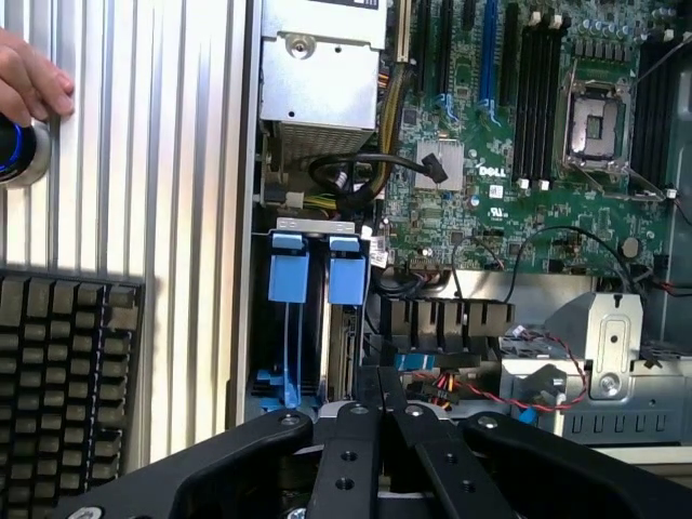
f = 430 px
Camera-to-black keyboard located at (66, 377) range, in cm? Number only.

34.6

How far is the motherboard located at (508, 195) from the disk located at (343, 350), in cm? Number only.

24.5

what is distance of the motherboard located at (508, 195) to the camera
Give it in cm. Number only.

40.3

